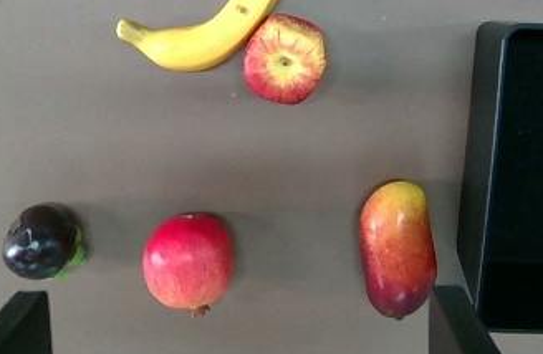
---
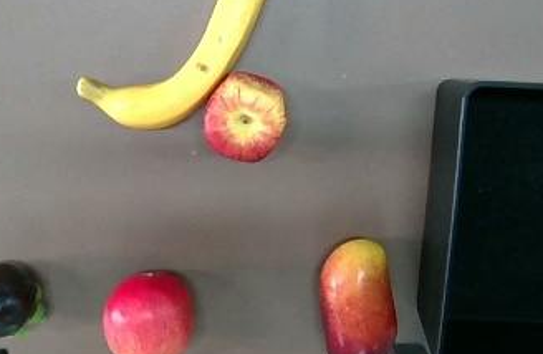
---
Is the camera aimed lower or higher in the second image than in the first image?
higher
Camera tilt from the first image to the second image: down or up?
up
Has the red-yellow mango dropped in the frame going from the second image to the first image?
no
